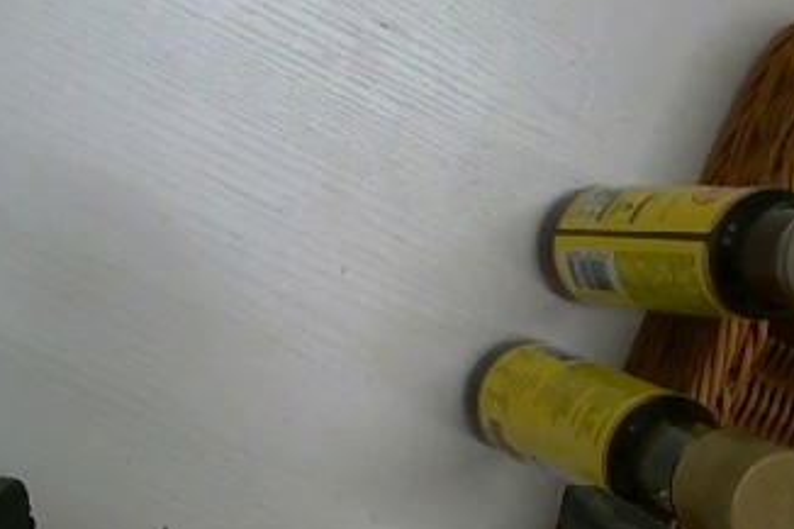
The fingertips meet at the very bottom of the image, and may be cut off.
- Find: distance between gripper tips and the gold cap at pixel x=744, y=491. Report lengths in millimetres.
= 124
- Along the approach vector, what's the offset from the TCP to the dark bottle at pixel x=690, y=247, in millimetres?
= 122
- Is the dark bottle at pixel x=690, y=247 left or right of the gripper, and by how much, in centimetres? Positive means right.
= 10.8
